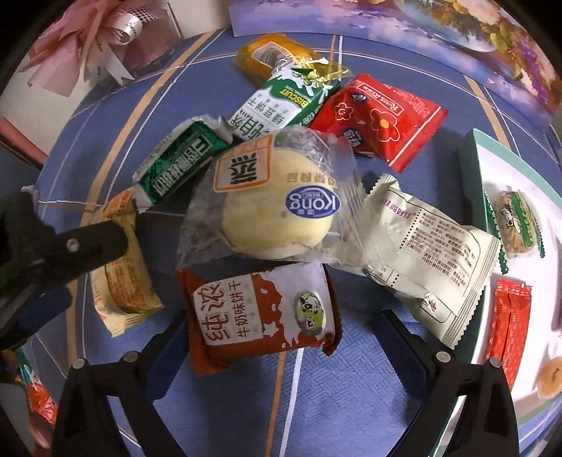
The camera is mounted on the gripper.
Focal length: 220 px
Give the depth of the spot at (440, 187) relative to the camera. I need it in centimetres. Roughly is fine. Say it as you would aloud.
=> twelve centimetres
Give the depth of the spot at (185, 192) relative to the camera. I need it in centimetres. Roughly is fine. Say it as you would aloud.
=> fourteen centimetres
Give the depth of the spot at (297, 374) relative to the camera. I need it in centimetres. Roughly is fine. Say it as you would aloud.
=> eleven centimetres
Give the depth of the spot at (458, 204) relative to the camera. I need it in centimetres. Roughly is fine. Say it as you would aloud.
=> eleven centimetres
Give the depth of the spot at (447, 345) relative to the camera. I need it in centimetres. Roughly is fine. Say it as you would aloud.
=> eight centimetres
